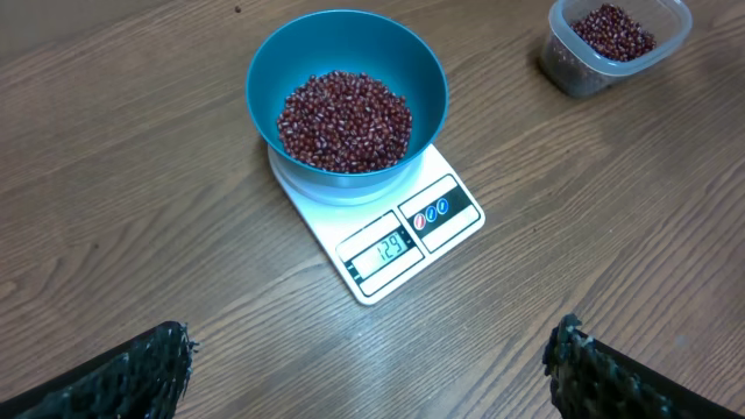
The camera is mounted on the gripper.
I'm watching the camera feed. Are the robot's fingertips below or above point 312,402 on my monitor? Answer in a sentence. The robot's fingertips appear above point 312,402 in the photo.
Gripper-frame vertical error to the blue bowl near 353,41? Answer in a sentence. The up/down move of the end effector in its own frame that lines it up with the blue bowl near 353,41 is 59 millimetres up.
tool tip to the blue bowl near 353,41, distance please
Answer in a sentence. From the end effector fingertips to the blue bowl near 353,41 it is 330 millimetres.
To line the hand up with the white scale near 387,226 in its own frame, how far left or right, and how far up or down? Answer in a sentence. The alignment correction needed for the white scale near 387,226 in the gripper frame is 13 millimetres to the right and 97 millimetres down.
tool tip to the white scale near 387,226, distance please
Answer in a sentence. From the end effector fingertips to the white scale near 387,226 it is 262 millimetres.
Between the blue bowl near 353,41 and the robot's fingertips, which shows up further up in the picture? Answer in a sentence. The blue bowl near 353,41 is further up in the picture.
